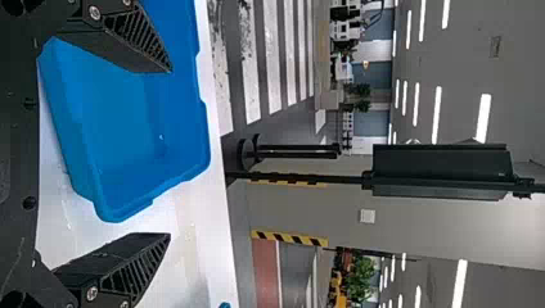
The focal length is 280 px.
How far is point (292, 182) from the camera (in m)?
2.636
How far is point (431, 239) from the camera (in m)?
2.380
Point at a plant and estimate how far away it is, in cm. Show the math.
Position in the image: (360, 289)
Opposite edges: (347, 278), (369, 280)
Size in the image = √((369 - 347)² + (280 - 278)²) = 22 px
Actual size ≈ 79.0 cm
Distance = focal length · actual size / size in the image = 280 · 79.0 / 22 = 1005.5 cm
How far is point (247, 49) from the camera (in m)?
2.745
